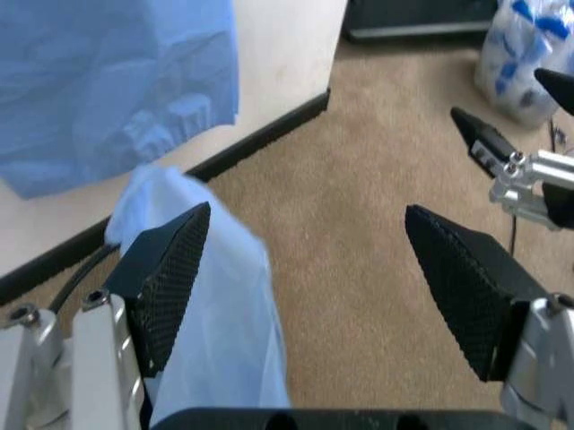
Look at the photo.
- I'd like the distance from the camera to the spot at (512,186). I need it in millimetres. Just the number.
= 222
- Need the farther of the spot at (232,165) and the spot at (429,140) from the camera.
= spot at (429,140)
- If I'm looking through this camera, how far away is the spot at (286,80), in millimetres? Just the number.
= 661
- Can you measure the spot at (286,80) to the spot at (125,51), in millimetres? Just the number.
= 377
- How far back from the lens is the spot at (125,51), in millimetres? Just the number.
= 351
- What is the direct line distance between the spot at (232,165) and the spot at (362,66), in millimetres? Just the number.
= 523
